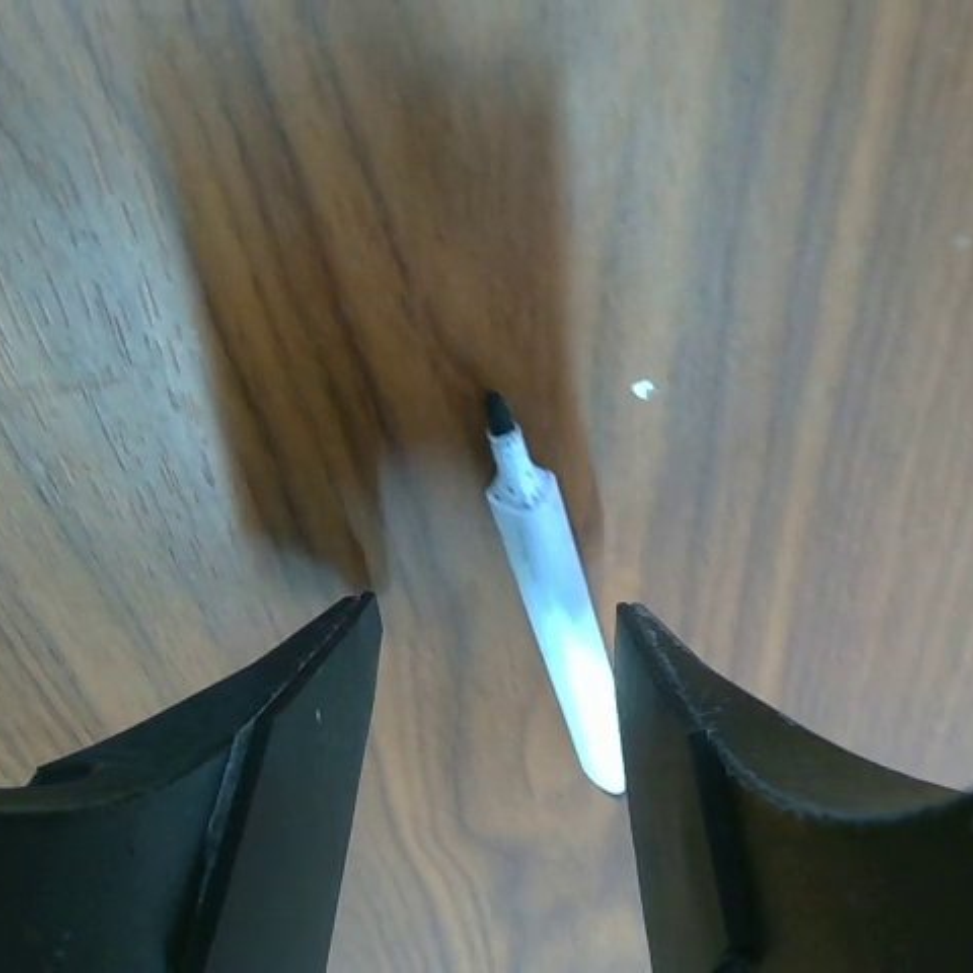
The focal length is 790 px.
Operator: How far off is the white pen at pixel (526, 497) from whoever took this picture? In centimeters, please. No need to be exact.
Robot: 14 cm
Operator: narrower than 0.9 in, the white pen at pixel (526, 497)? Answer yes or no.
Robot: yes
